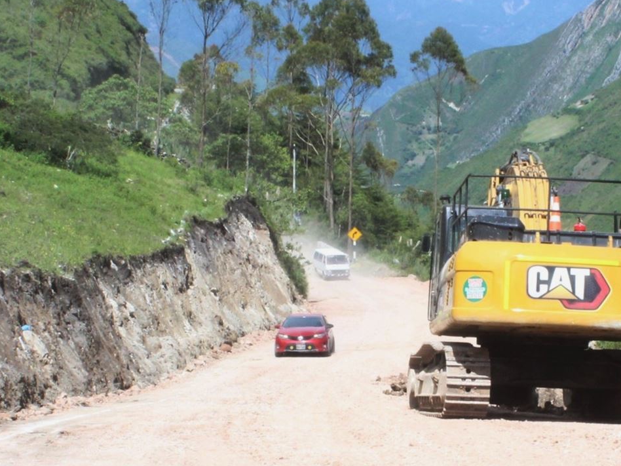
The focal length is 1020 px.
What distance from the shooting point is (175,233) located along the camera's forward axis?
116 feet

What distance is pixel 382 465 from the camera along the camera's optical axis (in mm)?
10347

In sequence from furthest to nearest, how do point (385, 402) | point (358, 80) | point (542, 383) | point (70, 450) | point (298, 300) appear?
point (358, 80) > point (298, 300) > point (385, 402) > point (542, 383) > point (70, 450)

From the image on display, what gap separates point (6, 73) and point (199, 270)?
49420 mm

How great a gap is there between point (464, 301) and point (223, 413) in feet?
16.8

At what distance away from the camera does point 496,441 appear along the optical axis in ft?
37.8

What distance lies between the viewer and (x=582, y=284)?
12.8 m

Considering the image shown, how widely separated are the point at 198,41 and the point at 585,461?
59562mm

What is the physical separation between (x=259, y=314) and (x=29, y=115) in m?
12.2

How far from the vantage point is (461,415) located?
45.9ft

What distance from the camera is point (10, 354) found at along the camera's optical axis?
18819 mm

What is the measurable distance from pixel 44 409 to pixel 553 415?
28.6 feet

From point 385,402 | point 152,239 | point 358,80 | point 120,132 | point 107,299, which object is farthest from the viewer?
point 358,80

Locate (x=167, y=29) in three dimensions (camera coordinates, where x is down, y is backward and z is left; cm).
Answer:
(-1274, -6410, 895)

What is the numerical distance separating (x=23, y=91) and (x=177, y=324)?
1840 centimetres

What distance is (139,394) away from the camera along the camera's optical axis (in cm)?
2252

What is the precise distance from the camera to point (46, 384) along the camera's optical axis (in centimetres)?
1972

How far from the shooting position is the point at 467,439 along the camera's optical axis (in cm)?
1170

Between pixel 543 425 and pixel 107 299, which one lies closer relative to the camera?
pixel 543 425

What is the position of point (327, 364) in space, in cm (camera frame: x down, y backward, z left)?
(359, -2768, -48)

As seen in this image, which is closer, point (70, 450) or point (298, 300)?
point (70, 450)

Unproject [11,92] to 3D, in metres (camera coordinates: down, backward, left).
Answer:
(-5.72, -41.66, 12.15)

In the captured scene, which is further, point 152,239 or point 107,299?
point 152,239
